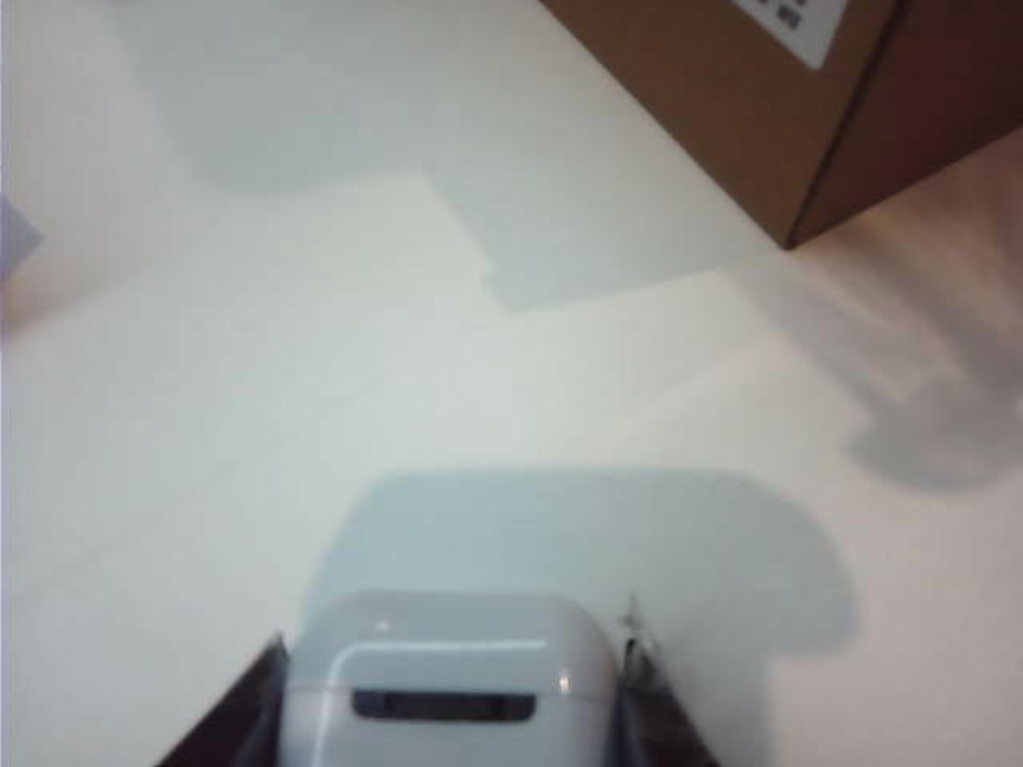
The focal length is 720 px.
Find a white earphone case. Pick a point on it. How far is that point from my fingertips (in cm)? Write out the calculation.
Where the fingertips would meet: at (454, 676), depth ≈ 9.5 cm
White earphone case: at (451, 679), depth ≈ 8.2 cm
Forward = object depth - fingertip depth = 8.2 - 9.5 = -1.3 cm
Right of the fingertips ≈ 0.1 cm
Down from the fingertips ≈ -0.5 cm
Straight-line distance = √(forward² + right² + down²) = √((-1.3)² + 0.1² + (-0.5)²) = 1.4 cm
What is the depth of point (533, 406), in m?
0.132
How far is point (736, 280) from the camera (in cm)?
14.5
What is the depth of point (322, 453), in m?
0.128
